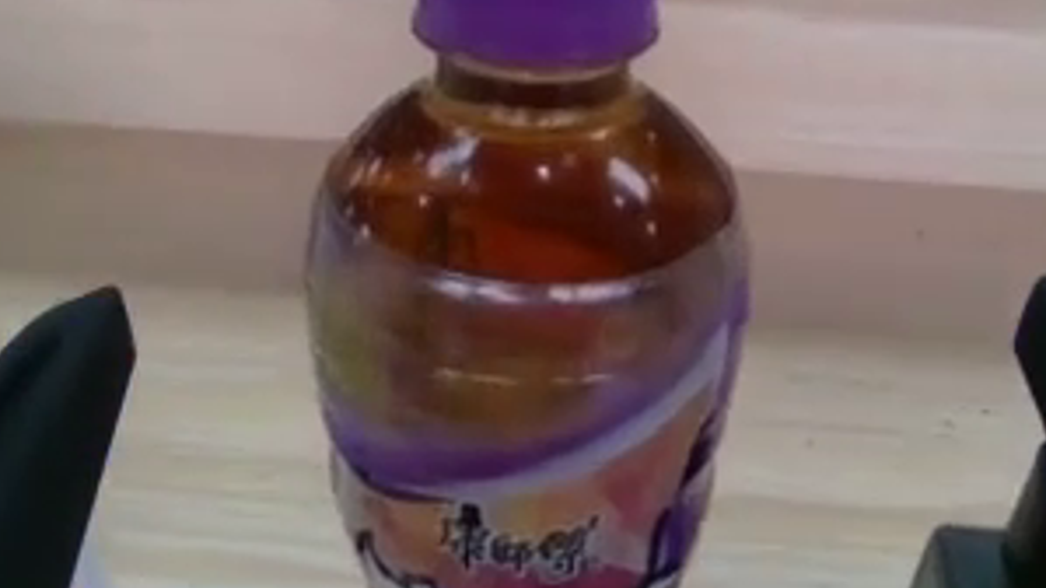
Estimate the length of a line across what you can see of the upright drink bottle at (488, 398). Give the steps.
Actual size ~ 5.5 cm
Endpoints: (320, 398), (729, 398)
Size in pixels = 729 - 320 = 409 px
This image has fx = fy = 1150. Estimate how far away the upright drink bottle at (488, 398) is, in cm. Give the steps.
Distance = focal length * actual size / size in pixels = 1150 * 5.5 / 409 = 15.5 cm
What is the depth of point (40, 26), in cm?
55.1
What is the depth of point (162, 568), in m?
0.349
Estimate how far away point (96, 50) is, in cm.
55.6
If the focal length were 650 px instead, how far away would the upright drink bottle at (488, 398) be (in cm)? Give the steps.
Distance = focal length * actual size / size in pixels = 650 * 5.5 / 409 = 8.7 cm
